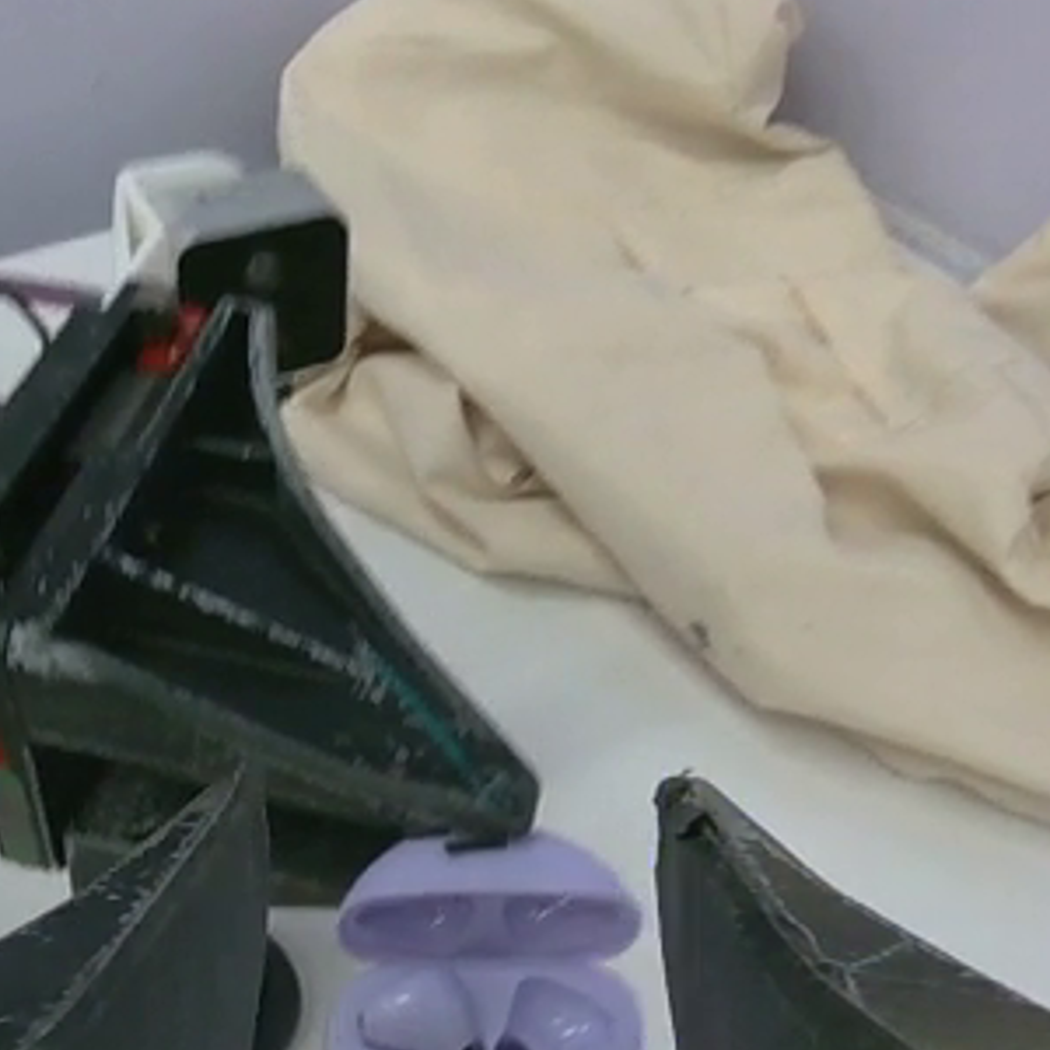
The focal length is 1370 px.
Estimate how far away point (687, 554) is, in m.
0.434
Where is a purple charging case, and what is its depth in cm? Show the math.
Location: (484, 1027)
Opposite edges: (351, 985), (628, 985)
Apparent size = 628 - 351 = 277 px
Real size: about 4.2 cm
Depth = focal length * real size / apparent size = 1370 * 4.2 / 277 = 20.8 cm
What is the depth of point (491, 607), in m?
0.473
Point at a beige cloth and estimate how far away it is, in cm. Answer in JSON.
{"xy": [1034, 530], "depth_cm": 43.5}
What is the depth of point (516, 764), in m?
0.213
